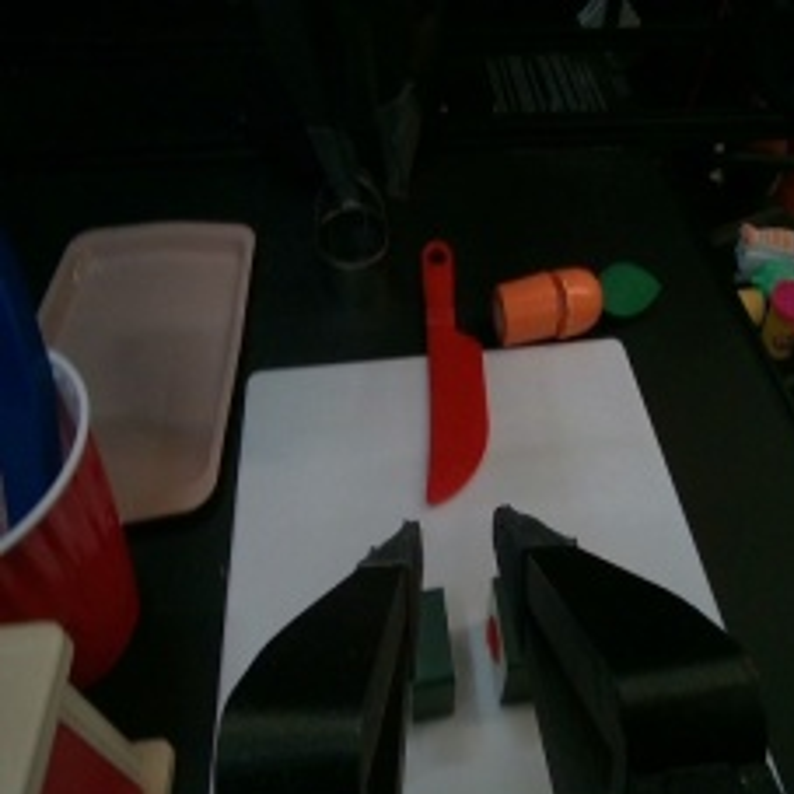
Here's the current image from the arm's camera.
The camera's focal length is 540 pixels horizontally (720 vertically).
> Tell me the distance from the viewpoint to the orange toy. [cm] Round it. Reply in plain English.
Depth: 37 centimeters.
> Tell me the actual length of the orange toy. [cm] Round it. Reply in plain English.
I'd guess 8 centimeters.
